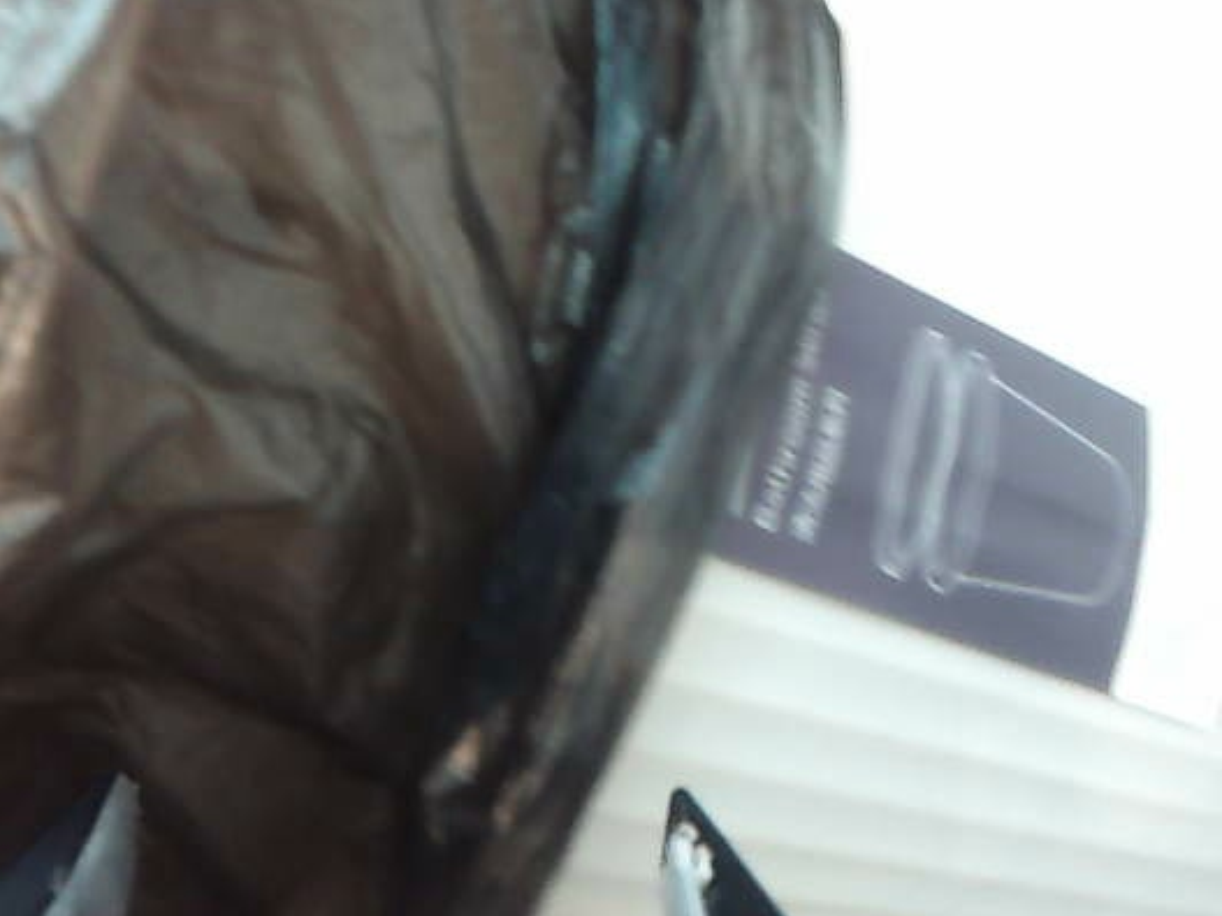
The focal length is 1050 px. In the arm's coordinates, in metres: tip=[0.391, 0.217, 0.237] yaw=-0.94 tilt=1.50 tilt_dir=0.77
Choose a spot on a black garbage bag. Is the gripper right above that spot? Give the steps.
Black garbage bag: at (323, 284)
Going straight down, the gripper lands at: (394, 806)
Gap right in the picture ~ 0.033 m, after correcting for the viewing angle (in raw pixels, the point is left of the landing spot)
Gap up in the picture ~ 0.027 m
Picture right, in the arm's axes = (cos(yaw), sin(yaw)) = (cos(-0.94), sin(-0.94)) = (0.590, -0.808)
Picture up, in the arm's axes = (-sin(yaw), cos(yaw)) = (0.808, 0.590)
Move = gap right * picture right + gap up * picture up = 0.033 * (0.590, -0.808) + 0.027 * (0.808, 0.590) = (0.041, -0.011) m
New position = tip + move = (0.391, 0.217) + (0.041, -0.011) = (0.432, 0.206) m
Distance to move = sqrt(0.041**2 + (-0.011)**2) = 0.042 m
Lined up (within 0.02 m)? 0.042 >= 0.02, so no
